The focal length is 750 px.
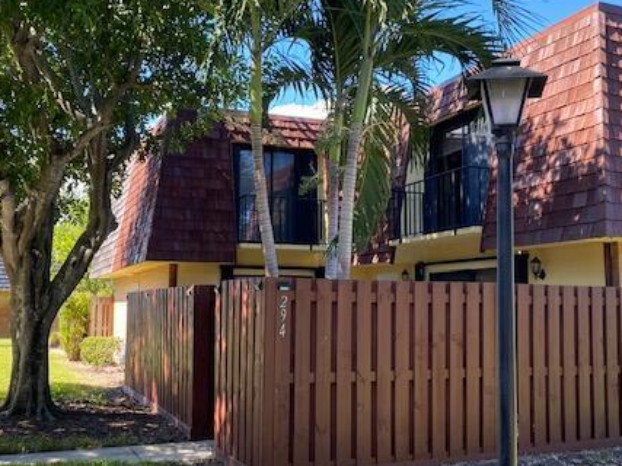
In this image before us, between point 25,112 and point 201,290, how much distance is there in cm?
358

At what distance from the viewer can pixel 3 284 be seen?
35302 millimetres

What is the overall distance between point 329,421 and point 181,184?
8.80 metres

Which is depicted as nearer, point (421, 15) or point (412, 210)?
point (421, 15)

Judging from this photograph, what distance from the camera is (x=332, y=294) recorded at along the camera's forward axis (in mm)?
7404

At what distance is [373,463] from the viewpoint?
24.5 feet

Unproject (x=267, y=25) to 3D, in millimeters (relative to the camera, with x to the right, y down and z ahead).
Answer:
(-531, -2516, 9167)

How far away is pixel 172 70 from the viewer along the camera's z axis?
11.5 m

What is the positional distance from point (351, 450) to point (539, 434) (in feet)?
7.77

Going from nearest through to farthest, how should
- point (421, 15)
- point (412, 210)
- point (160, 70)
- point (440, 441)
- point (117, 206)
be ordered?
1. point (440, 441)
2. point (421, 15)
3. point (160, 70)
4. point (412, 210)
5. point (117, 206)

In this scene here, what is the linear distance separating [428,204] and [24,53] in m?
7.40

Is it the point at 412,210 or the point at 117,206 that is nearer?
the point at 412,210

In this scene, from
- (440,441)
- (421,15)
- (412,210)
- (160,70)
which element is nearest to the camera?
(440,441)

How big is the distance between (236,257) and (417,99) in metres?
5.77

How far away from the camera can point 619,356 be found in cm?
901

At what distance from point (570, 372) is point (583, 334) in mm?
478

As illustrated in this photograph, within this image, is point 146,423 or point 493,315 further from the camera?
point 146,423

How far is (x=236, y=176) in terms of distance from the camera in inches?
634

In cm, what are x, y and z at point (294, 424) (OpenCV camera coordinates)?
(-15, 181, 710)

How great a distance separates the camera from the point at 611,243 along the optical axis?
10.2m

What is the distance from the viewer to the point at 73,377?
17016mm

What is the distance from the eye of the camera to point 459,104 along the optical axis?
518 inches

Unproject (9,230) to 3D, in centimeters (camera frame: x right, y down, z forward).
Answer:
(-434, -3, 1077)
